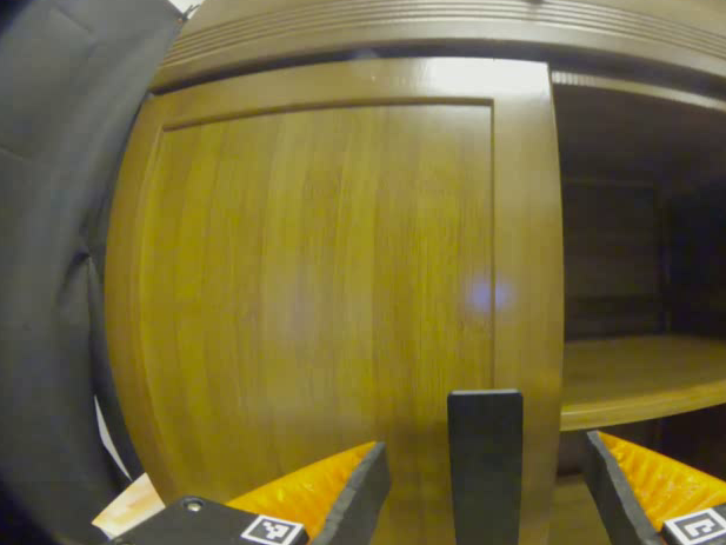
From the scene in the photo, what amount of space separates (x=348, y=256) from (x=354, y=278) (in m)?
0.012

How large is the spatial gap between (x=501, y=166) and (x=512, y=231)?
37 mm

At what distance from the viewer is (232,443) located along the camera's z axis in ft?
0.641

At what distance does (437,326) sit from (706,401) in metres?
0.175

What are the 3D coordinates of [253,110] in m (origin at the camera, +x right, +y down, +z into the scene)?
(-0.069, -0.101, 0.192)

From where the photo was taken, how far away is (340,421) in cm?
18.2

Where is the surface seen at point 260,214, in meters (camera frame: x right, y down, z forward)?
(-0.055, -0.032, 0.190)

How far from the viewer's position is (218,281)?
19.6 centimetres

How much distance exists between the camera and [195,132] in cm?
20.0

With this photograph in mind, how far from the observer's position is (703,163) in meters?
0.255

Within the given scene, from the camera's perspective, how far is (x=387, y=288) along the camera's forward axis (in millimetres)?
177

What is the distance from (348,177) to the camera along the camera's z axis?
0.593ft

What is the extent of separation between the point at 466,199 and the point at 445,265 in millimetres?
37

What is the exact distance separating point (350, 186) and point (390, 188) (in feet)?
0.066

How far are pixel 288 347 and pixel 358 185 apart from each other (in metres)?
0.097

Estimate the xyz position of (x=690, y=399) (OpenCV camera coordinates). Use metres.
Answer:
(0.180, 0.090, 0.145)

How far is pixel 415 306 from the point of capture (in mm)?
174

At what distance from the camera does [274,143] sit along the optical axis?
0.619 feet
